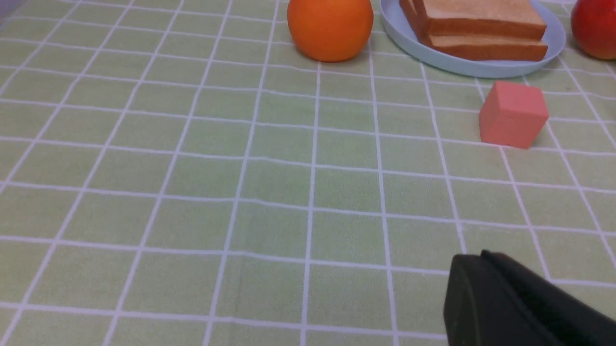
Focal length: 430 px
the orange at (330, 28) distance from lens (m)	0.363
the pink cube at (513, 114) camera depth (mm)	318
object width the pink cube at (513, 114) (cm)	4.8
